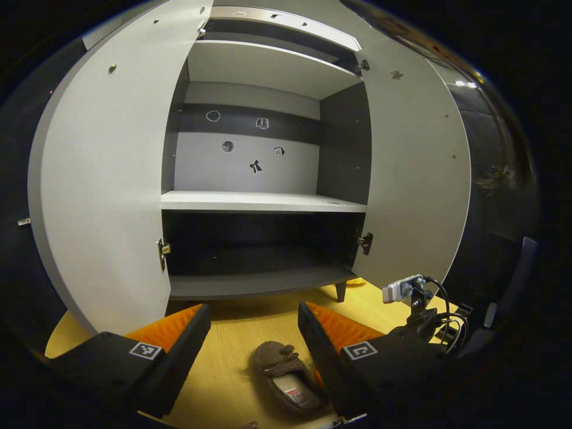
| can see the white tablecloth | No |
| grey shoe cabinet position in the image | column 261, row 202 |
